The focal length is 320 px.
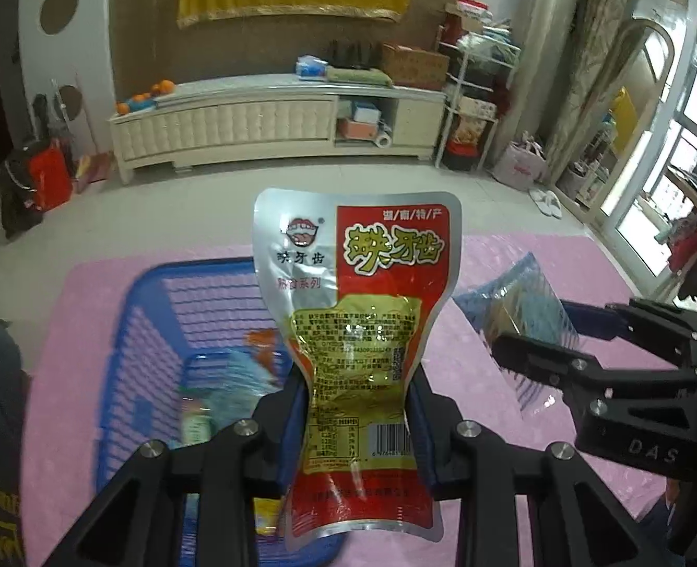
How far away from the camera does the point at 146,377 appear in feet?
0.75

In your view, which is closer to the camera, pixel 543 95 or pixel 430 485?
pixel 430 485

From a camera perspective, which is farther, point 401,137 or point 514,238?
point 401,137

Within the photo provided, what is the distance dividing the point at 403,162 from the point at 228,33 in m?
1.20

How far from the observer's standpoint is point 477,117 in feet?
4.70

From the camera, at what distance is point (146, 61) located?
113.3cm

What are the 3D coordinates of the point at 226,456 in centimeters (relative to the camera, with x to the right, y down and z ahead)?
(-3.0, 4.2, 6.5)

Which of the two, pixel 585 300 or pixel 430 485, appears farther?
pixel 585 300

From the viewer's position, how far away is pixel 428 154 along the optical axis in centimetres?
165.9

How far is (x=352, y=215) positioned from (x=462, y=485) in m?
0.10

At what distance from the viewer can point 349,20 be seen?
125.1 cm

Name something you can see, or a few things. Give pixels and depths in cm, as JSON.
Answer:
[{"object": "pink quilted cover", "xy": [572, 268], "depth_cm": 55.0}, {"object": "blue plastic basket", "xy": [162, 320], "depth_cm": 27.2}]

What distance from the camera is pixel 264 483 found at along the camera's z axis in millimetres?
63

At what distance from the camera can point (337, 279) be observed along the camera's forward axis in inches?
4.49

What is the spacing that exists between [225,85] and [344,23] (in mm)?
710

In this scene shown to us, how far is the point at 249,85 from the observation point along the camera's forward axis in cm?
119.1

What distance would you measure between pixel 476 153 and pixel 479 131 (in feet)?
0.45

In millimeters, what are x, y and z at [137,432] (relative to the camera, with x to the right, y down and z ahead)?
(-165, 116, 189)
